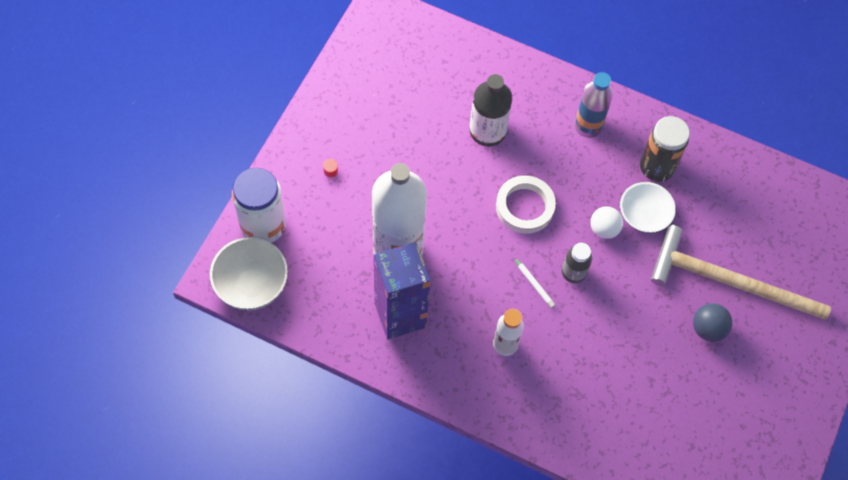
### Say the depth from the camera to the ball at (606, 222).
~7.1 feet.

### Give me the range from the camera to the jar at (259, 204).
~6.7 feet.

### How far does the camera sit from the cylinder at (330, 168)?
~7.3 feet.

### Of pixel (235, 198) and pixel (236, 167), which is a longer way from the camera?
Pixel (236, 167).

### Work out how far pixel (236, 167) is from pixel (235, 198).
~4.1 feet.

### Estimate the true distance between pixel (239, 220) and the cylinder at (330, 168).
~0.7 feet.

